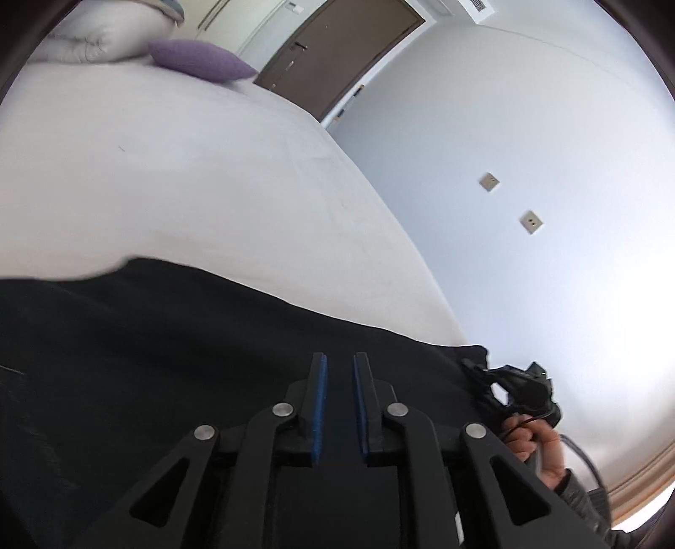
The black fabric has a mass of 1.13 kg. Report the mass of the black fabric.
The black fabric has a mass of 1.13 kg.
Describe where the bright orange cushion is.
The cushion is purple rather than orange, and it lies at the far end of the white surface, near the top left.
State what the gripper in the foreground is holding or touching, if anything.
The foreground gripper's jaws are open with nothing held between them, though black fabric lies just beyond them.
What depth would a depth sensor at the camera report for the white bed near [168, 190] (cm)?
22.3 centimetres.
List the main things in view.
white bed, black fabric, cushion, pillow, door, wall, wall plates, gripper jaws, hand holding a black device
